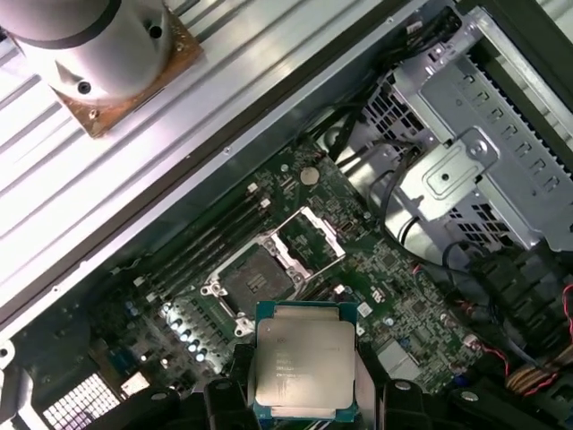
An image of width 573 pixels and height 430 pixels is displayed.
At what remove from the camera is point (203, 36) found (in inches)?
15.92

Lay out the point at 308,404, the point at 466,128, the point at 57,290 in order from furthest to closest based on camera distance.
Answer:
1. the point at 466,128
2. the point at 57,290
3. the point at 308,404

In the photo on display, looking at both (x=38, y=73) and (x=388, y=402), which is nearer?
(x=388, y=402)

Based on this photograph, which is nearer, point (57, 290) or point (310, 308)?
point (310, 308)

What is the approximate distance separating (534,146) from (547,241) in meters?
0.086

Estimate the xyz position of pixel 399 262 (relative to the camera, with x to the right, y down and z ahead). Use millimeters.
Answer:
(122, 47, 378)

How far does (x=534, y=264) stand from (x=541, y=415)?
12.6cm

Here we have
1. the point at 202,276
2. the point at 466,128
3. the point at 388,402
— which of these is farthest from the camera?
the point at 202,276

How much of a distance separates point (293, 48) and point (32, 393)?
397mm

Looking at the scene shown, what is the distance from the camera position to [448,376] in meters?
0.373

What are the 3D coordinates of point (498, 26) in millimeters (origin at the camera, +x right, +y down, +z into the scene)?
(145, -130, 238)

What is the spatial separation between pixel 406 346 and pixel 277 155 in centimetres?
24.4

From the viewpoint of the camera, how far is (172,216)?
300 mm

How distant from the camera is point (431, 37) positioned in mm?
275

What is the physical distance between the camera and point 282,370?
0.152 metres

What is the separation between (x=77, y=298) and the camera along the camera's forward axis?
0.983 feet

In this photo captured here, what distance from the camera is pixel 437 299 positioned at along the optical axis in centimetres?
37.8

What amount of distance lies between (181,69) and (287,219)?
0.206m

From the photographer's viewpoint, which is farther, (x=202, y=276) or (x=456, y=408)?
(x=202, y=276)

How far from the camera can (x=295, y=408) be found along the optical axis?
0.499 ft

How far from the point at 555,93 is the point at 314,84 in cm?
16.4

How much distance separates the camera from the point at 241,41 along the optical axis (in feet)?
1.329

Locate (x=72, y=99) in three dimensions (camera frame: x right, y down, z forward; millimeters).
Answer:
(-230, -129, 381)
